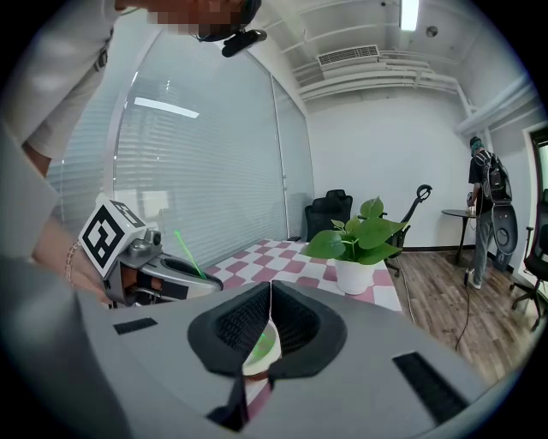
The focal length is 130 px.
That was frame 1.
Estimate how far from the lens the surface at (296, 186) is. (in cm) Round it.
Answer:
138cm
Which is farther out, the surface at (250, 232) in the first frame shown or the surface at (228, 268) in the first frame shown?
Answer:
the surface at (250, 232) in the first frame shown
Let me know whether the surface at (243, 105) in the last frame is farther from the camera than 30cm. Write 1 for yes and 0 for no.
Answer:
1
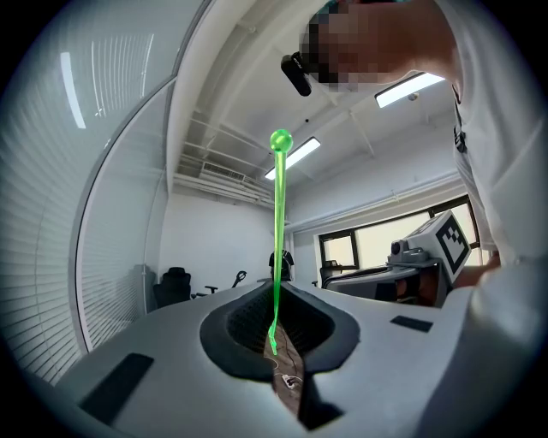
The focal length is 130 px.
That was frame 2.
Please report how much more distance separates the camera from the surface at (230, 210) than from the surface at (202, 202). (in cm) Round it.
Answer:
43cm
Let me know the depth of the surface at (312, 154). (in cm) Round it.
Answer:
251cm
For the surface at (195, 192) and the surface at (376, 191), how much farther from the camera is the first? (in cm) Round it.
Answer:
56cm
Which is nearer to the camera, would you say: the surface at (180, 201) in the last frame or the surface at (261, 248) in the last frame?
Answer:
the surface at (180, 201) in the last frame
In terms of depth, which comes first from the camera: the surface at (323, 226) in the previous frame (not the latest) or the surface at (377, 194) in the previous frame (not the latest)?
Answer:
the surface at (323, 226) in the previous frame (not the latest)
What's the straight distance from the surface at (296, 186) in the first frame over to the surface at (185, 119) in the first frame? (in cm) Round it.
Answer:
116cm
